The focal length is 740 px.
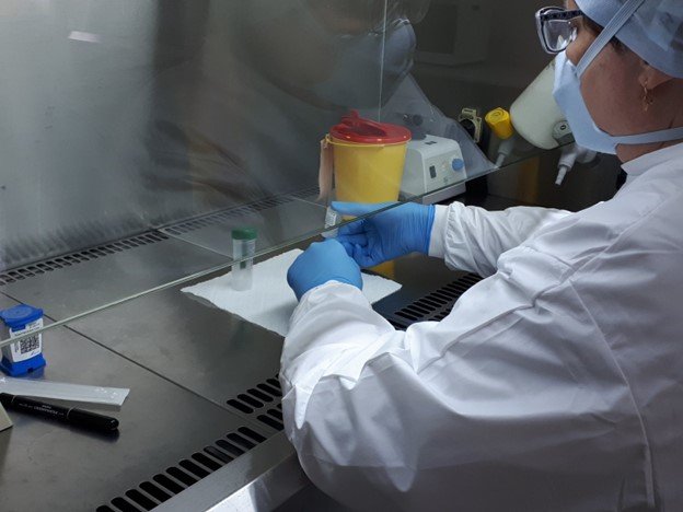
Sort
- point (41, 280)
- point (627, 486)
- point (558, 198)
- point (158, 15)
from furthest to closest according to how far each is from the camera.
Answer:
point (558, 198) → point (158, 15) → point (41, 280) → point (627, 486)

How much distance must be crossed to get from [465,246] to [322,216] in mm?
395

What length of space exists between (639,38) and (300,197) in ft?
2.16

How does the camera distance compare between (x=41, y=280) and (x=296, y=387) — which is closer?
(x=296, y=387)

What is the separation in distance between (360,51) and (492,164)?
14.5 inches

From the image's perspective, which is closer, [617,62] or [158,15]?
[617,62]

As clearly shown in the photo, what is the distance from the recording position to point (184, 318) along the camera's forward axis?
1306 mm

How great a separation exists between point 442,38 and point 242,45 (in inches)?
17.6

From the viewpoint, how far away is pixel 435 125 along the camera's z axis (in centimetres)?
152

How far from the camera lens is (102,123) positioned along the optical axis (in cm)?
130

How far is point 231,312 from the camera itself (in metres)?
1.33

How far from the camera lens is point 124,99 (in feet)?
4.32

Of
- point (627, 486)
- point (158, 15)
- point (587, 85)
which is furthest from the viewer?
point (158, 15)

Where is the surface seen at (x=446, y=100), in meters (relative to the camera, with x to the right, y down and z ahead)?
(0.23, -0.34, 1.60)

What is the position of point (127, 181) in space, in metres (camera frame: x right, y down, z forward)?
(-0.39, -0.14, 1.36)

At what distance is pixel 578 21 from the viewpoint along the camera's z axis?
92 centimetres

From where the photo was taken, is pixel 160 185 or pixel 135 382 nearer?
pixel 135 382

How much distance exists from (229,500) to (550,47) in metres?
0.72

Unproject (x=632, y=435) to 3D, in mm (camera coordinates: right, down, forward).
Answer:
(297, 184, 755)

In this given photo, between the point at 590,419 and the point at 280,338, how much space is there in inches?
24.6

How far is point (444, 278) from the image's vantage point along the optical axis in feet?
5.24

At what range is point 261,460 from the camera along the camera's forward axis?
37.1 inches

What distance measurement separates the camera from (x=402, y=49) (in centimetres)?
158
